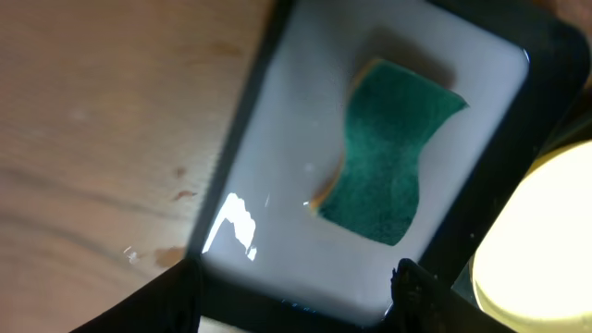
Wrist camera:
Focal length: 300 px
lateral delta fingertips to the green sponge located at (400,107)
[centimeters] 6.4 to the right
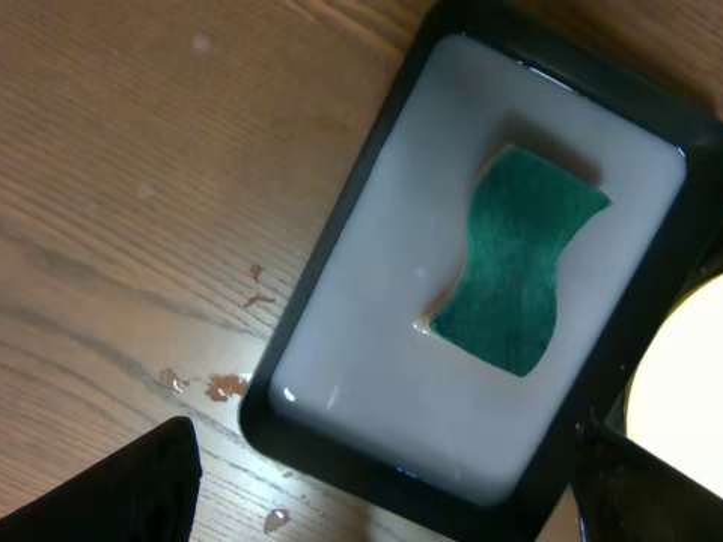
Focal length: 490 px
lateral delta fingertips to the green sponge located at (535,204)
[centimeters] 8.0 to the right
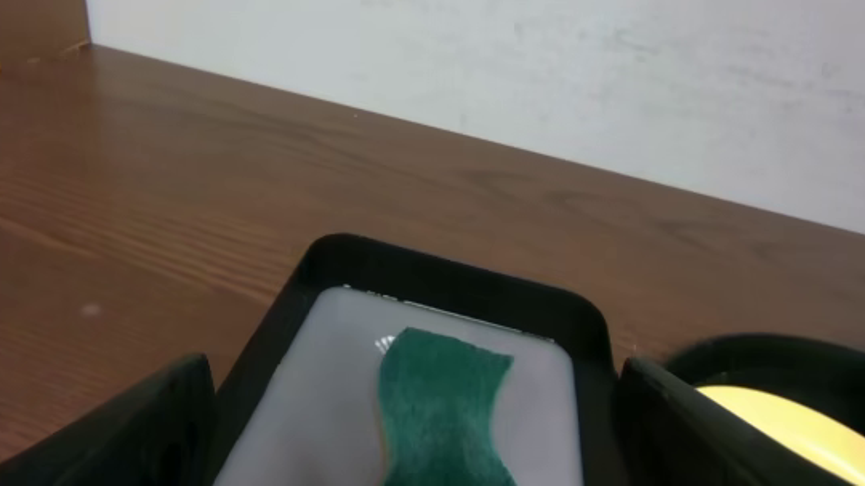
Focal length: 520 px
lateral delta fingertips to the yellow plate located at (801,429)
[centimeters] 22.3 to the right
